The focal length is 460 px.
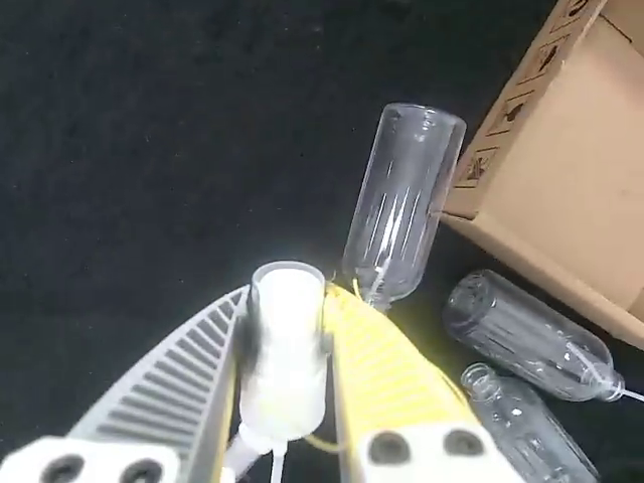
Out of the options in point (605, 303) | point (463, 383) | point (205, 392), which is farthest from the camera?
point (463, 383)

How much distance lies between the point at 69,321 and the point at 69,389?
0.125 ft

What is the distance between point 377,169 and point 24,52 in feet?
0.627

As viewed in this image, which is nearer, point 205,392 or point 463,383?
point 205,392

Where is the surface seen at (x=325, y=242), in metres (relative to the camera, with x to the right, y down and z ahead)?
(0.007, 0.003, 0.258)

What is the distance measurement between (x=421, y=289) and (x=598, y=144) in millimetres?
136

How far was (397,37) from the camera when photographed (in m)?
0.255

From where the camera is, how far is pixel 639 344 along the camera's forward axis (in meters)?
0.254

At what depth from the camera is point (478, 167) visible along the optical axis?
0.243 m

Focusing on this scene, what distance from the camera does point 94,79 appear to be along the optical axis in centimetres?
23.8

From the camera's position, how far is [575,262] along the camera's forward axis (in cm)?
27.6

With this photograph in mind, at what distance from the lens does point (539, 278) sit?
244 millimetres

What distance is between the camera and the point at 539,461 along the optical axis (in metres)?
0.257

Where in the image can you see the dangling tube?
(274, 469)

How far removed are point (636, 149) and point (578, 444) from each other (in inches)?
7.28

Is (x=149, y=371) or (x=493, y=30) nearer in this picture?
(x=149, y=371)

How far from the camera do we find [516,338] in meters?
0.241

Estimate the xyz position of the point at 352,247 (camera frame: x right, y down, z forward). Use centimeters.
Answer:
(2.2, 0.6, 25.0)
